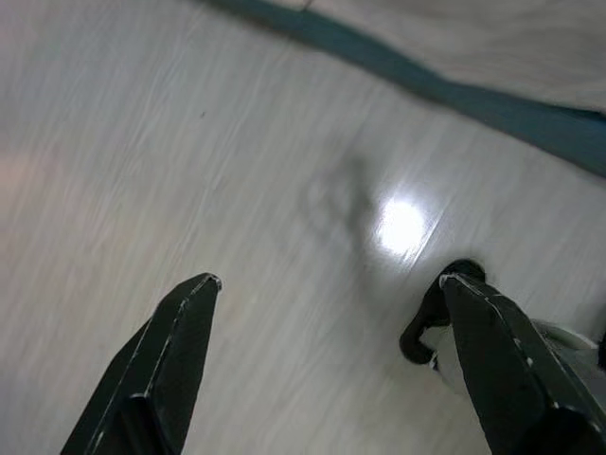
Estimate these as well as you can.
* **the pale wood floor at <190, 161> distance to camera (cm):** 67.7
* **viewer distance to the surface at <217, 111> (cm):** 66.2
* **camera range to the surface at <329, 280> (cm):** 65.2
